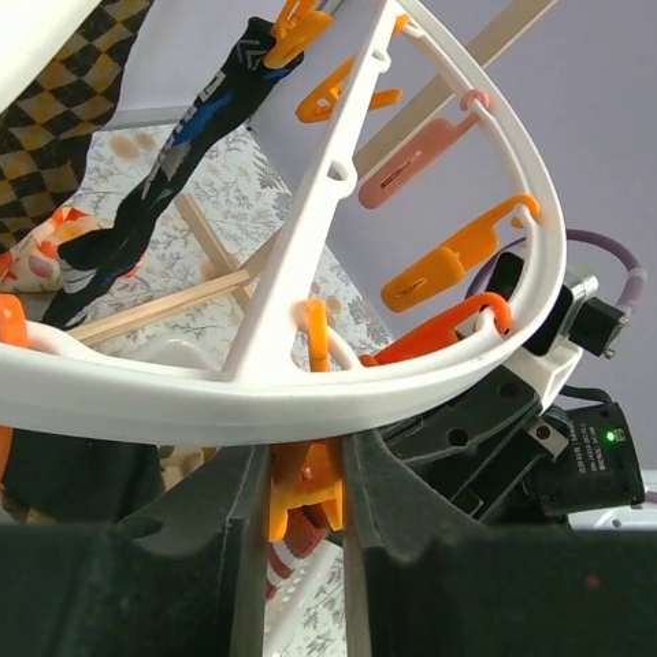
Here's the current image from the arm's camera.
Question: Does the TCP fall short of the orange clip located at <466, 249> after 20 centimeters along its heading? (Y/N)
Answer: N

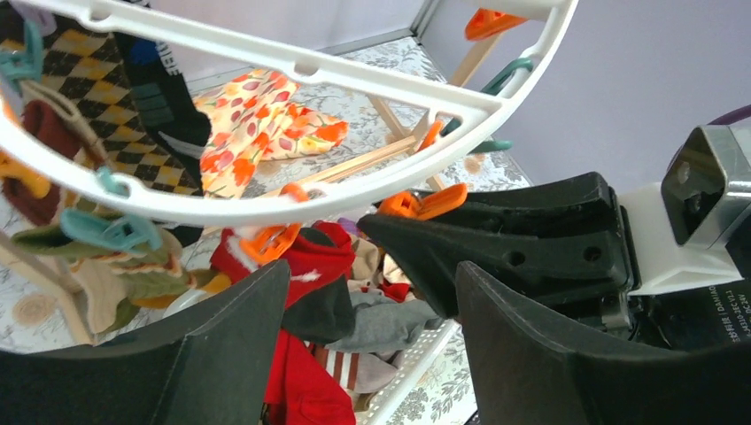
Question: Does the TCP fall short of the orange clip located at <402, 205> after 8 centimeters along its heading? (Y/N)
Answer: N

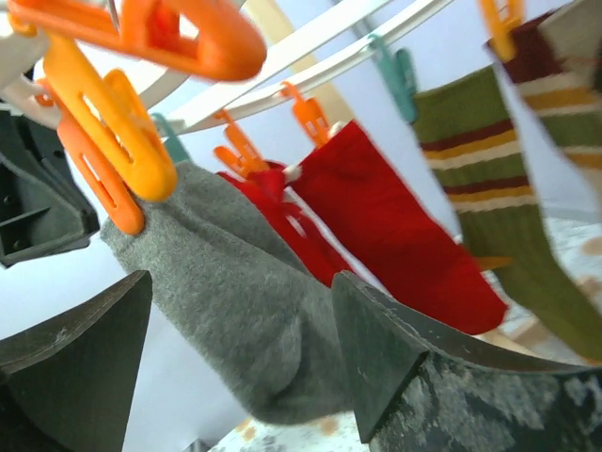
Question: Does the TCP fall short of the red sock located at <349, 185> after 10 centimeters along its heading? (Y/N)
Answer: Y

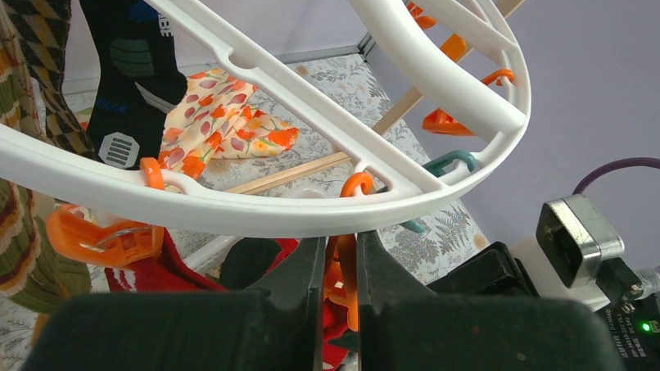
Question: Does the TCP fall short of the free orange clip located at <454, 128> after 3 centimeters along its heading? (Y/N)
Answer: Y

